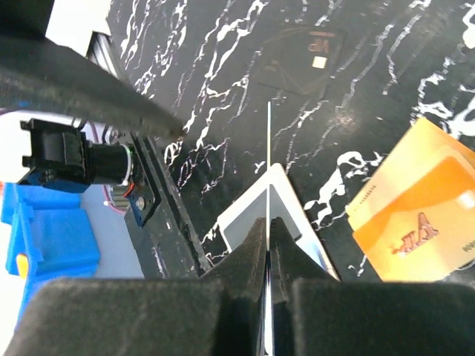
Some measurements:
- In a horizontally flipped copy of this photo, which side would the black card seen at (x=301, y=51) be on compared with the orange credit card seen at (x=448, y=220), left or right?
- Right
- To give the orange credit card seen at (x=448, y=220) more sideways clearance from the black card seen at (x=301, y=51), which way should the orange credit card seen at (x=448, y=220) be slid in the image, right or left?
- Right
